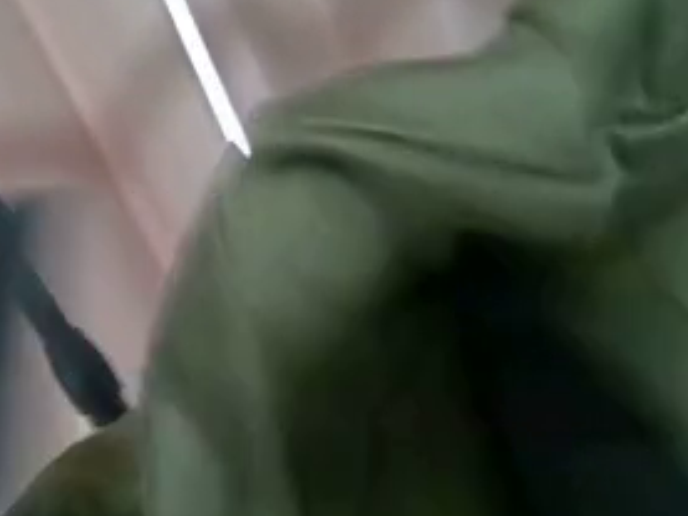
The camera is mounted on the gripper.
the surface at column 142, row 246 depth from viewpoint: 750 mm.
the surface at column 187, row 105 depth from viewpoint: 647 mm.
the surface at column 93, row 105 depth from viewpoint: 654 mm.
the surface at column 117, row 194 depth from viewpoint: 715 mm.
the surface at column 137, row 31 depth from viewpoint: 610 mm.
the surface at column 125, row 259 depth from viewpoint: 745 mm.
